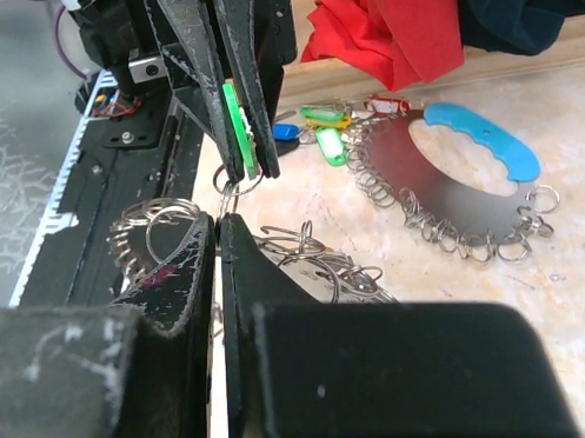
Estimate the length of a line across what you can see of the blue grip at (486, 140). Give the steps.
Real size ~ 11.5 cm
Edges: (432, 104), (538, 176)
Size in pixels = sqrt((538 - 432)**2 + (176 - 104)**2) = 128 px
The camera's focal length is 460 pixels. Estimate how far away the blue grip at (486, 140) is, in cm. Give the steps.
Distance from the camera = focal length * real size / size in pixels = 460 * 11.5 / 128 = 41.3 cm
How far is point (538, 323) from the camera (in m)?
0.33
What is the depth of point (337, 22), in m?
0.50
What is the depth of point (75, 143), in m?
0.56
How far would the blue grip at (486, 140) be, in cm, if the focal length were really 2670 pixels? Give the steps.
Distance from the camera = focal length * real size / size in pixels = 2670 * 11.5 / 128 = 239.9 cm
